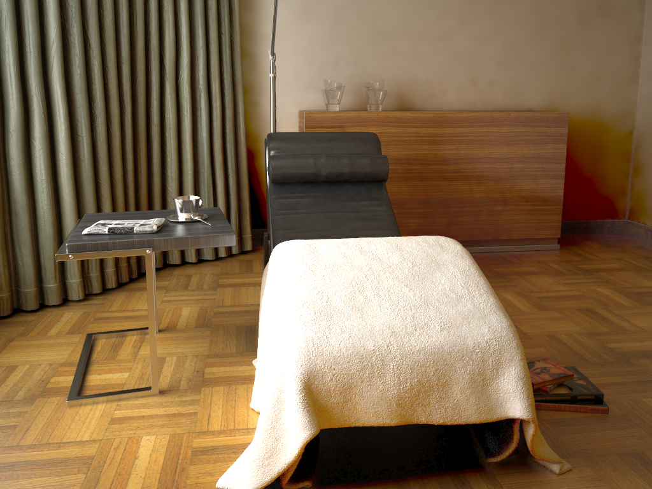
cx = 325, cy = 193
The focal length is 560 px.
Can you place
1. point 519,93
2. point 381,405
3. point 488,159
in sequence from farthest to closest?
point 519,93
point 488,159
point 381,405

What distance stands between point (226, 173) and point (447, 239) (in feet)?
6.30

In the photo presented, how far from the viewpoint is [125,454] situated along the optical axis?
5.01 ft

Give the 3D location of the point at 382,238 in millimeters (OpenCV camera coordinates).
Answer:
(185, 145, 1827)

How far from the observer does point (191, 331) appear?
2353mm

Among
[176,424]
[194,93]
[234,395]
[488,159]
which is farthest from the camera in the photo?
[488,159]

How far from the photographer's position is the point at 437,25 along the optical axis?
3.78m

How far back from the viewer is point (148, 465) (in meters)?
1.48

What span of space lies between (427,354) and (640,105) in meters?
3.49

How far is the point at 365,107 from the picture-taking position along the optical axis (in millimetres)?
3800

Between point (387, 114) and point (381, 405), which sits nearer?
point (381, 405)

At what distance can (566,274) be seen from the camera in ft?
10.3

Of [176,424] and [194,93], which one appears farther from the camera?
[194,93]

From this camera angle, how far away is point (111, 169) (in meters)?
2.83

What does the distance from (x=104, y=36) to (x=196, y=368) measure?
5.48 feet

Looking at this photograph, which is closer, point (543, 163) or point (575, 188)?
point (543, 163)

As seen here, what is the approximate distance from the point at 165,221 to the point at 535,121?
246 centimetres

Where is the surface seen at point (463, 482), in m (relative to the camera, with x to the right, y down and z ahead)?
(0.35, 0.73, 1.42)

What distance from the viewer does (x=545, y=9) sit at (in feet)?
12.7

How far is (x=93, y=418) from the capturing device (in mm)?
1703

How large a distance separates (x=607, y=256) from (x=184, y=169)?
2654 millimetres

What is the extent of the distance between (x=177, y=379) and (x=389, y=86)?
249 centimetres

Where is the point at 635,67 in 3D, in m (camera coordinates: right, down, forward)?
(2.21, -0.91, 4.02)
